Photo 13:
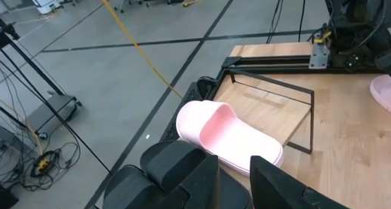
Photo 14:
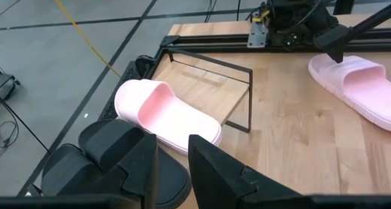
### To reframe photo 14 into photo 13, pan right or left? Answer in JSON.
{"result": "left"}

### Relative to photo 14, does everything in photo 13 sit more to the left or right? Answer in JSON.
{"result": "right"}

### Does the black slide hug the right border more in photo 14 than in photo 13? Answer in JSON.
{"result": "no"}

